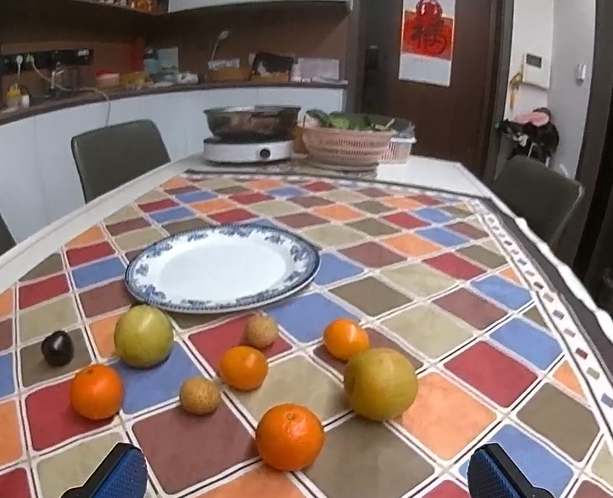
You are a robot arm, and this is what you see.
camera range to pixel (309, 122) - 1045 millimetres.
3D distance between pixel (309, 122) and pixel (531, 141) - 1516 millimetres.
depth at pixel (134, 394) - 252 millimetres.
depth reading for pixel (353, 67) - 2184 millimetres.
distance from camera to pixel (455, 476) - 197 millimetres.
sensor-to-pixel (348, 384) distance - 239 millimetres.
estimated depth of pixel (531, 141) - 1884 millimetres.
